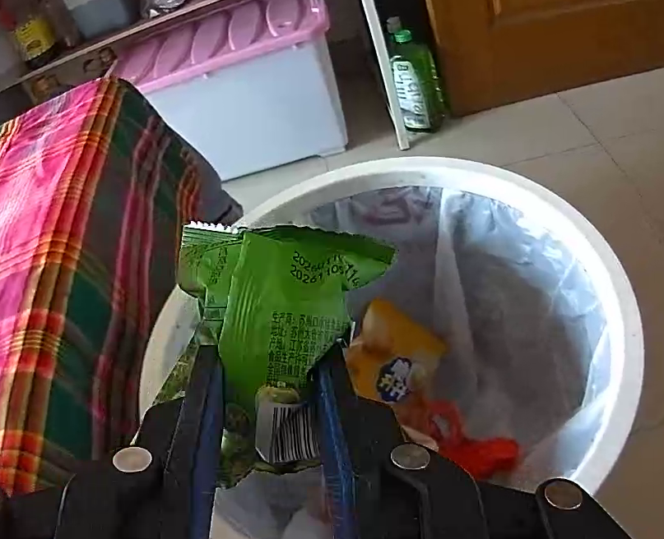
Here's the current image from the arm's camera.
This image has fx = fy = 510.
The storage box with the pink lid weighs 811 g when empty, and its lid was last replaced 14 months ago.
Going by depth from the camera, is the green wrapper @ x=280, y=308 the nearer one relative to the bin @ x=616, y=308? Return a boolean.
True
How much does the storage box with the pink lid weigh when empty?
It weighs 811 g when empty.
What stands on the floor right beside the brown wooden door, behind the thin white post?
Bottle
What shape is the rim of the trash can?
The rim of the trash can is round.
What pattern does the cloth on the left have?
Colourful plaid checks
